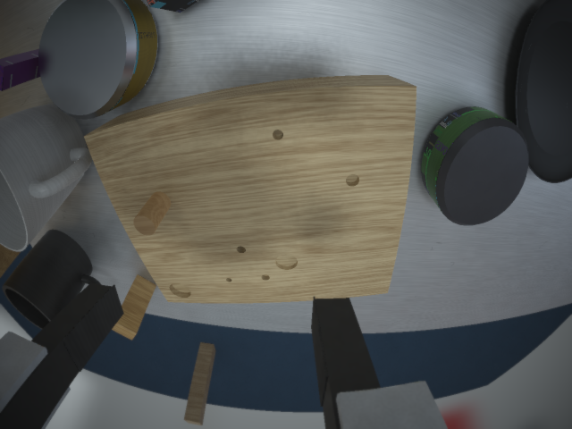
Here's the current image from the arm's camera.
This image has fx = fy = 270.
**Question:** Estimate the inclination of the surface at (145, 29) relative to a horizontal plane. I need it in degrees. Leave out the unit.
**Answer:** 90

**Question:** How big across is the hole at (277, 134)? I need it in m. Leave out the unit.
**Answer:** 0.005

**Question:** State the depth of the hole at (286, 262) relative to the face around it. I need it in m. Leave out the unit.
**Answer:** 0.003

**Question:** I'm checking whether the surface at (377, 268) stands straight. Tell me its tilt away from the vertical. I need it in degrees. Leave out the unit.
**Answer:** 90

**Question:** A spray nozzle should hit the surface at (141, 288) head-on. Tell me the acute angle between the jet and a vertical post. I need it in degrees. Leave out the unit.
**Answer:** 90

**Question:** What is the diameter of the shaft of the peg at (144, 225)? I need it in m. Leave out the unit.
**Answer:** 0.014

